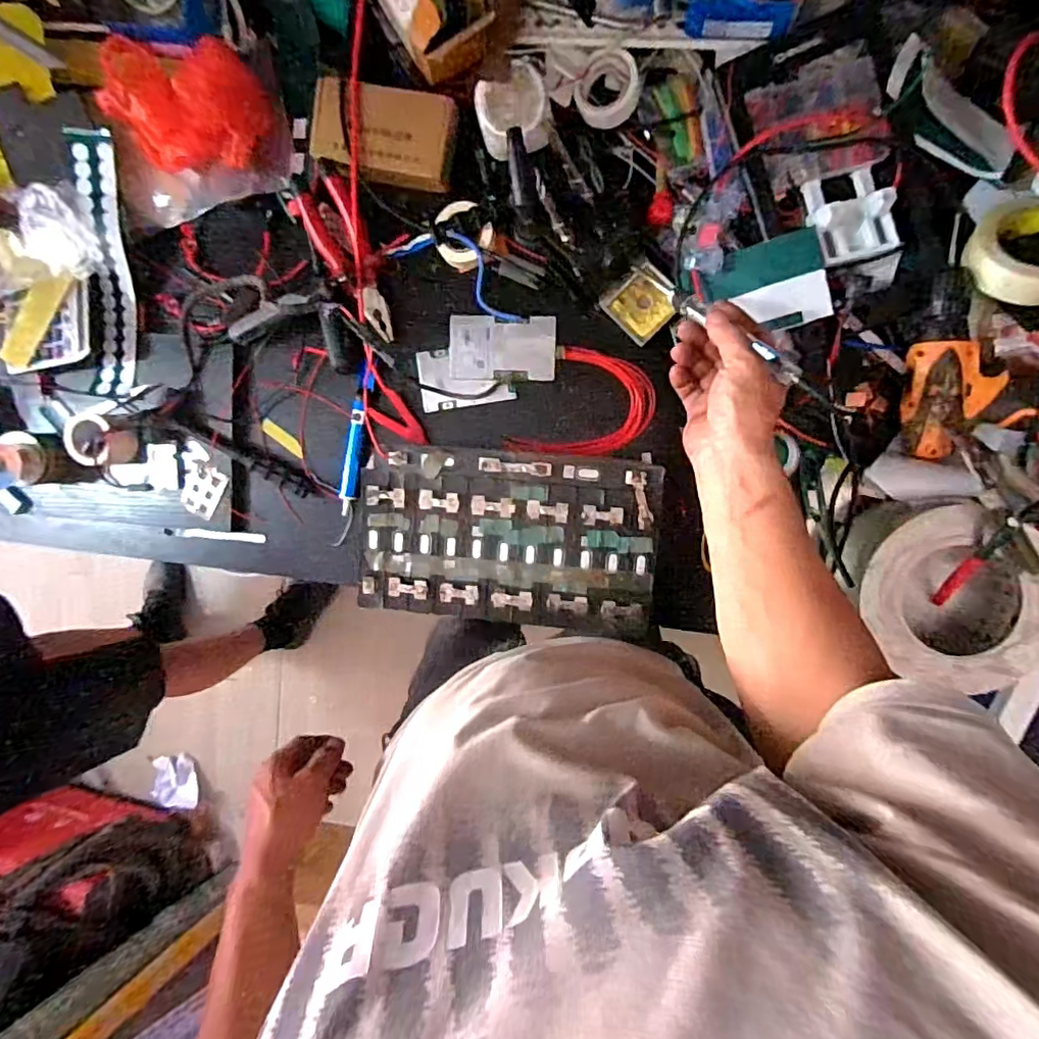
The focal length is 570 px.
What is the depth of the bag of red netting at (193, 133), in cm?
63.3
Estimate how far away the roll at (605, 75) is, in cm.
60.0
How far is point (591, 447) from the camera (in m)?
0.65
